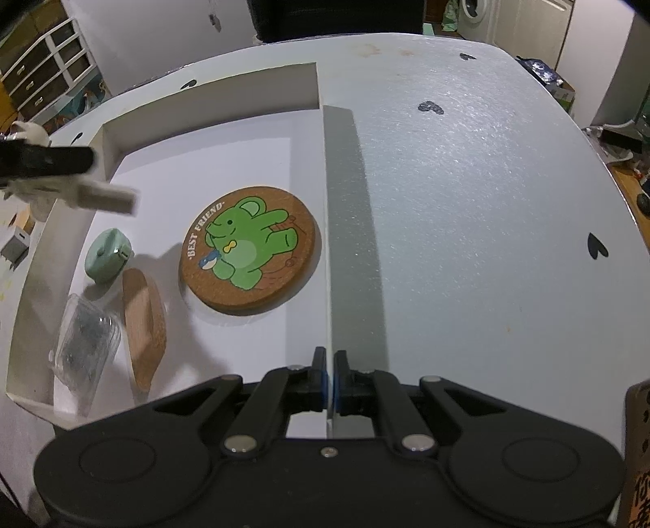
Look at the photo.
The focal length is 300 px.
- What's the 3D distance the point at column 515, row 107 to the point at column 218, row 329, in meters?
- About 0.377 metres apart.
- What's the 3D distance the point at column 178, row 176 to the point at column 474, row 373, in meters?
- About 0.289 metres apart.
- What's the 3D distance the point at column 335, row 129 to the point at column 333, row 41, in meters?
- About 0.254 metres apart.
- Is the point at column 474, row 373 nearer the camera than the point at column 515, row 107 is?
- yep
- What's the difference between how far the point at column 335, row 129 is and how far the point at column 218, row 329 is from the camera, in meters?
- I'd say 0.073 metres.
